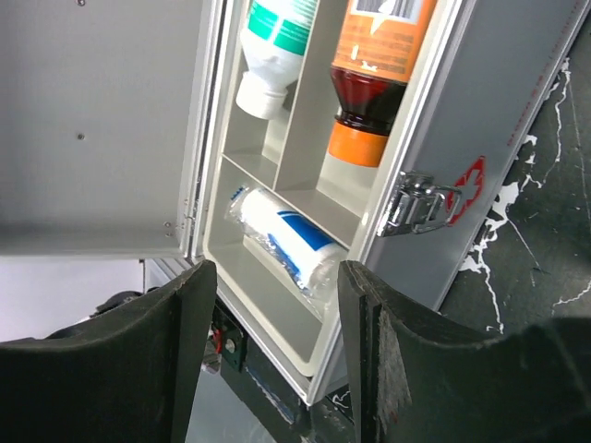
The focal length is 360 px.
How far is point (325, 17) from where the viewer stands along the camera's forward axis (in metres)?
0.182

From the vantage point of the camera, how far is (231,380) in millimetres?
524

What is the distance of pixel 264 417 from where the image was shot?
46.4 centimetres

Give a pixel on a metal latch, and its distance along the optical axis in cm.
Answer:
(420, 203), 14.9 cm

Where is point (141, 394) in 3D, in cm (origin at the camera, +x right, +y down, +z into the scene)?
(-3.1, 3.4, 7.3)

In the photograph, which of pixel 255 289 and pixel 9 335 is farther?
pixel 9 335

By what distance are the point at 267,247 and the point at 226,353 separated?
0.344 meters

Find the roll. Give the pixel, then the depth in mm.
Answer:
[286, 242], 219 mm

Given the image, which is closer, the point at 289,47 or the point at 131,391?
the point at 131,391

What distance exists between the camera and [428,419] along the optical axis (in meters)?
0.063

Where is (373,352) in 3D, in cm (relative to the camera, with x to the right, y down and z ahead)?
(1.9, 3.2, 9.0)

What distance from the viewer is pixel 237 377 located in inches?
19.99

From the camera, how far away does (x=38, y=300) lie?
0.673 meters

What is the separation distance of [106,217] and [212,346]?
311 mm

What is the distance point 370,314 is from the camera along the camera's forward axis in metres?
0.093

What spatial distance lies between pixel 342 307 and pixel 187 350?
2.35 inches

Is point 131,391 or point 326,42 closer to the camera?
point 131,391

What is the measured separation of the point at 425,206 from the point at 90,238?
0.264 metres

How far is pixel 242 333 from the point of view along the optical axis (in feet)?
1.578
